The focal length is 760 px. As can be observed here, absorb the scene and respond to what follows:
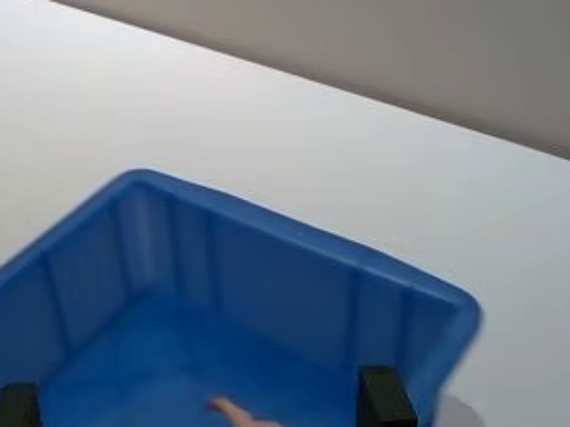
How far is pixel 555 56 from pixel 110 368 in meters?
0.33

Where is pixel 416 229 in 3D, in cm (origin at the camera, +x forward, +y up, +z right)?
(45.0, -0.9, 7.4)

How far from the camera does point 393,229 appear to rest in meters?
0.45

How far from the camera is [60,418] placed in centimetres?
33.4

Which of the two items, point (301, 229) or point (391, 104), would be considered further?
point (391, 104)

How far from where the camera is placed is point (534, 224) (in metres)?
0.46

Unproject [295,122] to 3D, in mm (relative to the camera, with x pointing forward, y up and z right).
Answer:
(536, 64, 6)

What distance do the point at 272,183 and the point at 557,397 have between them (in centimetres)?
20.6

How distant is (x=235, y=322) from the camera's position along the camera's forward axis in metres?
0.38

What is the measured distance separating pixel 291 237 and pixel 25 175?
0.778 ft

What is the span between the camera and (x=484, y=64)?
1.684ft

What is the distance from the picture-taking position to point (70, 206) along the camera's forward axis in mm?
466

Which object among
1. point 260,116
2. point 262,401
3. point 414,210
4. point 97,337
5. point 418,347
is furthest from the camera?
point 260,116

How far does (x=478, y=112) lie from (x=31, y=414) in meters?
0.43

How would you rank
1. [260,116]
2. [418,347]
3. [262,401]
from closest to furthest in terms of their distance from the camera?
[418,347] → [262,401] → [260,116]

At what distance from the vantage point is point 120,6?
0.66m

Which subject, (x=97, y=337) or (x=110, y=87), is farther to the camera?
(x=110, y=87)

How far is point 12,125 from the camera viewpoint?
0.54 metres

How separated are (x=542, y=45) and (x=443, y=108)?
0.08 m

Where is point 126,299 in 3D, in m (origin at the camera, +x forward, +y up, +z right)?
(0.388, -0.045, -0.083)

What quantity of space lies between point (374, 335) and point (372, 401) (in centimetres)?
16.8

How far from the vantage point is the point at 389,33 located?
1.766ft
